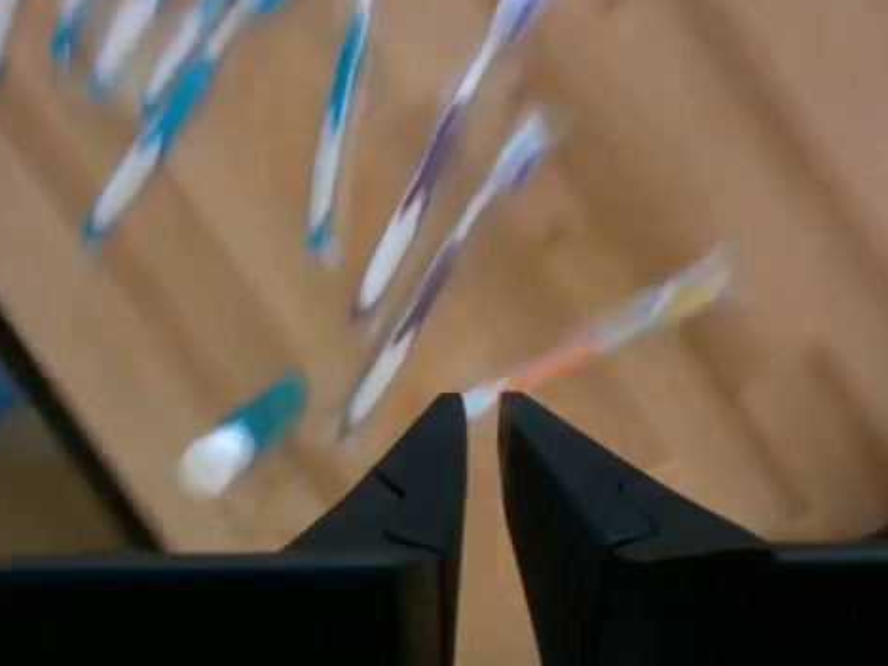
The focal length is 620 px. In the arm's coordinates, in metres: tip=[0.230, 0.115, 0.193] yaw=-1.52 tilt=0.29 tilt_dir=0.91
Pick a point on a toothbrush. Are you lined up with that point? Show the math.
Toothbrush: at (388, 259)
Going straight down, the gripper lands at: (545, 283)
Offset right in the image ≈ -0.083 m
Offset up in the image ≈ 0.011 m
Image right, in the arm's axes = (cos(yaw), sin(yaw)) = (cos(-1.52), sin(-1.52)) = (0.051, -0.999)
Image up, in the arm's axes = (-sin(yaw), cos(yaw)) = (0.999, 0.051)
Move = offset right × image right + offset up × image up = -0.083 × (0.051, -0.999) + 0.011 × (0.999, 0.051) = (0.007, 0.083) m
New position = tip + move = (0.230, 0.115) + (0.007, 0.083) = (0.237, 0.198) m
Distance to move = √(0.007² + 0.083²) = 0.083 m
Lined up (within 0.02 m)? 0.083 ≥ 0.02, so no
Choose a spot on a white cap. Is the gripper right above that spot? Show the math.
White cap: at (219, 456)
Going straight down, the gripper lands at: (545, 283)
Offset right in the image ≈ -0.135 m
Offset up in the image ≈ -0.070 m
Image right, in the arm's axes = (cos(yaw), sin(yaw)) = (cos(-1.52), sin(-1.52)) = (0.051, -0.999)
Image up, in the arm's axes = (-sin(yaw), cos(yaw)) = (0.999, 0.051)
Move = offset right × image right + offset up × image up = -0.135 × (0.051, -0.999) + (-0.070) × (0.999, 0.051) = (-0.077, 0.131) m
New position = tip + move = (0.230, 0.115) + (-0.077, 0.131) = (0.153, 0.246) m
Distance to move = √((-0.077)² + 0.131²) = 0.152 m
Lined up (within 0.02 m)? 0.152 ≥ 0.02, so no
